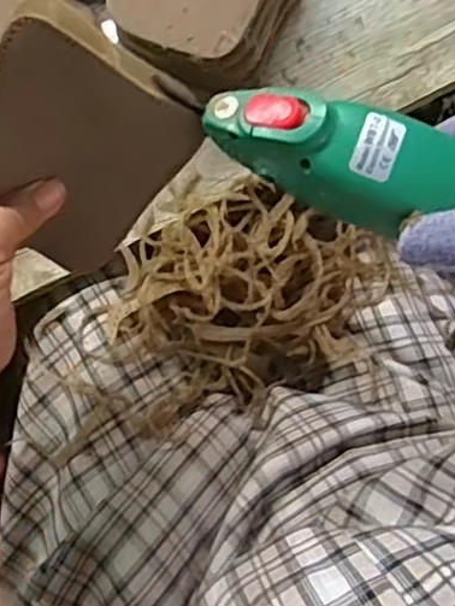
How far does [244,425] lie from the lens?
0.474 m

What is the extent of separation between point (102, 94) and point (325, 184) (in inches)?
4.04

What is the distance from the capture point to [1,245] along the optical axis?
1.023ft

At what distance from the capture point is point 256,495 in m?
0.415

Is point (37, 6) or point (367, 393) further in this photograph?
point (367, 393)

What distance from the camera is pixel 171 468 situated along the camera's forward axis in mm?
435

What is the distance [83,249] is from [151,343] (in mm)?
112

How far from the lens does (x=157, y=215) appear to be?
459 mm

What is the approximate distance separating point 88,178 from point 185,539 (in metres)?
0.221

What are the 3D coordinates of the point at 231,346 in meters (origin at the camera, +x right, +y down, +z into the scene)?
(0.002, 0.028, 0.473)

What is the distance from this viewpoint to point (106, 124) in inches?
12.41

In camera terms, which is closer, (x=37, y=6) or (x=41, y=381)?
(x=37, y=6)

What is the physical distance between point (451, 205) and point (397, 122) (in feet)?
0.123

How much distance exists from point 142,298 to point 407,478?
0.196 meters

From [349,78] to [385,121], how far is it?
0.716 ft

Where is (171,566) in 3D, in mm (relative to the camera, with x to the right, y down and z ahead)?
(-33, 153, 420)

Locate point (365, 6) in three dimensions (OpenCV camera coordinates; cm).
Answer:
(9.2, -20.0, 49.1)

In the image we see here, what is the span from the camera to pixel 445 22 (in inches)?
19.20

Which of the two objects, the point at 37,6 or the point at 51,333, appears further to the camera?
the point at 51,333

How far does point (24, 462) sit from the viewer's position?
1.521 ft

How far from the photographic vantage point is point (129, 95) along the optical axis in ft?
0.994
